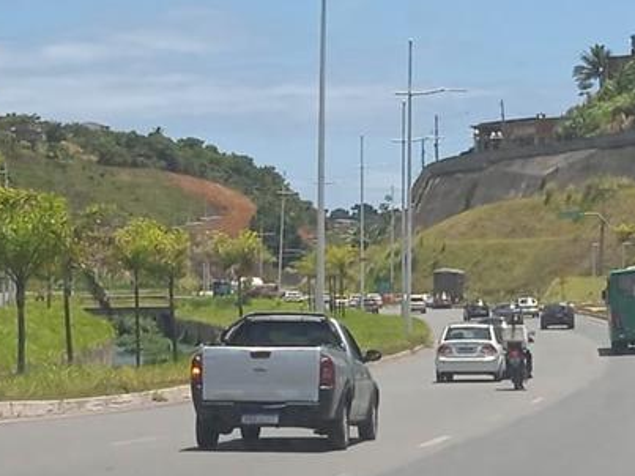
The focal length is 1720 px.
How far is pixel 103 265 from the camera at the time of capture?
2709 inches

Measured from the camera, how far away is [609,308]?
63500 mm

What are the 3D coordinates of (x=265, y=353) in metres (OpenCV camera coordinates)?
(-0.67, 1.49, 22.09)

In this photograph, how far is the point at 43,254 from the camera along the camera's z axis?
46583 millimetres

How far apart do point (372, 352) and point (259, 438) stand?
6.75ft

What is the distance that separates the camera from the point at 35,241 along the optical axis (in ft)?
151

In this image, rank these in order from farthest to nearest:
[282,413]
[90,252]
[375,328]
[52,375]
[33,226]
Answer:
1. [375,328]
2. [90,252]
3. [33,226]
4. [52,375]
5. [282,413]

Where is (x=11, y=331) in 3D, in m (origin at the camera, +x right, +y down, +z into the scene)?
(-11.89, 3.65, 66.67)

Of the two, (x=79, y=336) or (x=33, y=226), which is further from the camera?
(x=79, y=336)

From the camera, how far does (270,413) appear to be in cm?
2217

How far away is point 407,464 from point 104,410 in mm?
12131

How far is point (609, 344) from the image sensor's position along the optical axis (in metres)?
72.6

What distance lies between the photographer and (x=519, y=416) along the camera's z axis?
30.8m

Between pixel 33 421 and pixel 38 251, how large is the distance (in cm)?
1918

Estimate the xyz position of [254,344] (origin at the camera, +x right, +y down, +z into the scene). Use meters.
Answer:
(-0.87, 1.46, 23.64)

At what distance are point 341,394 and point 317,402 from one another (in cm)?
45

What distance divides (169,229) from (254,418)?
48556 mm

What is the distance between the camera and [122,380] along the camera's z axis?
3560 cm

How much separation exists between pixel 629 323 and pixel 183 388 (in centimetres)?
2916

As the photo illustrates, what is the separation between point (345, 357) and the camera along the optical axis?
23.1m

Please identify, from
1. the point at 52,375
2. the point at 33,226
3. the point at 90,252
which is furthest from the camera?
the point at 90,252

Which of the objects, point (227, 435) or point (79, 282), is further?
point (79, 282)

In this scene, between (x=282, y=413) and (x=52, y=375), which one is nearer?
(x=282, y=413)
